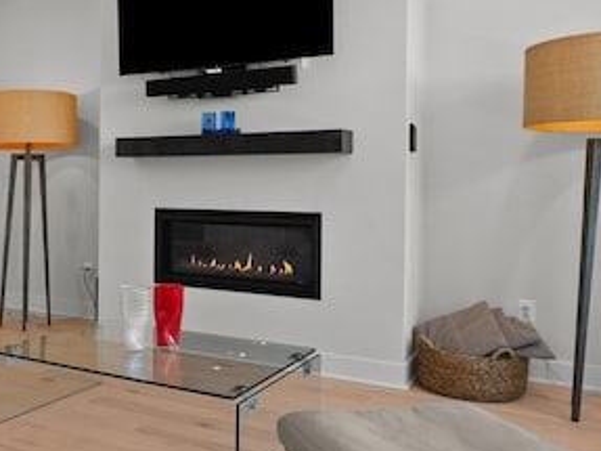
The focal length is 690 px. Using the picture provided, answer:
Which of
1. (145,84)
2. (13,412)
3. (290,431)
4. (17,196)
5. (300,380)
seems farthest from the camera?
(17,196)

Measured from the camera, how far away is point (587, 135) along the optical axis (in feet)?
12.2

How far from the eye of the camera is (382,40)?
11.8ft

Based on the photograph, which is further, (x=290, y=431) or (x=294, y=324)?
(x=294, y=324)

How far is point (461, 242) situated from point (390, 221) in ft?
1.73

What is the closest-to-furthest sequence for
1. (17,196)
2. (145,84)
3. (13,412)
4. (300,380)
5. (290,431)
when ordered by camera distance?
1. (290,431)
2. (13,412)
3. (300,380)
4. (145,84)
5. (17,196)

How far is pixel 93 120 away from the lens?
192 inches

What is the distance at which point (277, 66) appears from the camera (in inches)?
148

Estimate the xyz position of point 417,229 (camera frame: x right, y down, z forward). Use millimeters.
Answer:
(597, 12, 3862)

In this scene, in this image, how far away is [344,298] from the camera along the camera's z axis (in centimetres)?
374

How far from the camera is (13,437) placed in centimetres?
261

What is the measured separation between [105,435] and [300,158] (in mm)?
1783

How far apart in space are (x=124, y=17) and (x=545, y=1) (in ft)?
7.51

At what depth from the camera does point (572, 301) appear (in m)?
3.77

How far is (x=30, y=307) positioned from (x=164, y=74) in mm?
2280

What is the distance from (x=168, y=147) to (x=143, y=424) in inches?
64.4

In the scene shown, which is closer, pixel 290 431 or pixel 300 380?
pixel 290 431

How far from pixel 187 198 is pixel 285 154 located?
2.30 feet

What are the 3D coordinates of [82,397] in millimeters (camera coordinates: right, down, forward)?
(-1018, 803, 3140)

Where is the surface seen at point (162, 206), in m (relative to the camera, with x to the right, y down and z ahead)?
(-0.84, -0.11, 4.11)

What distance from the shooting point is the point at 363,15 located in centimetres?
361

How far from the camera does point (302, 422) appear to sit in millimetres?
1868

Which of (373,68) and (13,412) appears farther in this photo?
(373,68)
